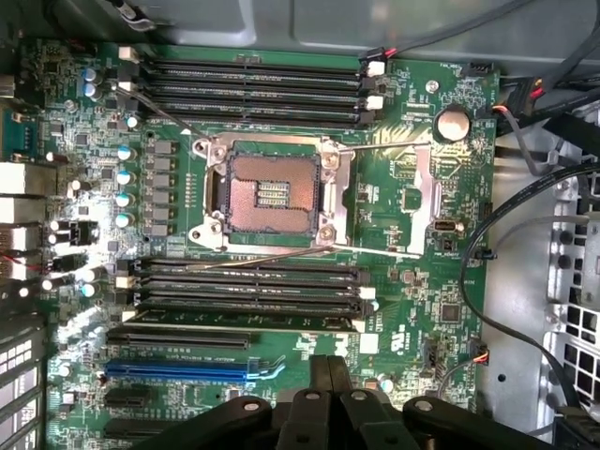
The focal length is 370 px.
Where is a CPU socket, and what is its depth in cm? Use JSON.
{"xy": [263, 194], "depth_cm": 23.6}
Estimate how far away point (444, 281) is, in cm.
24.2
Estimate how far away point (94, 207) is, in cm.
23.5
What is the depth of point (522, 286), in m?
0.26
